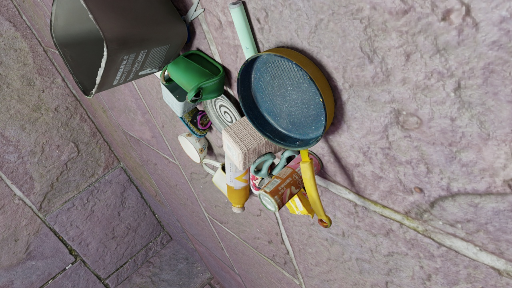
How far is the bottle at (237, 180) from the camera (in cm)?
103.5
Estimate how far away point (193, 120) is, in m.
1.091
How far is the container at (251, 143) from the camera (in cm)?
81.7
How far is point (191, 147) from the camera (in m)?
1.188
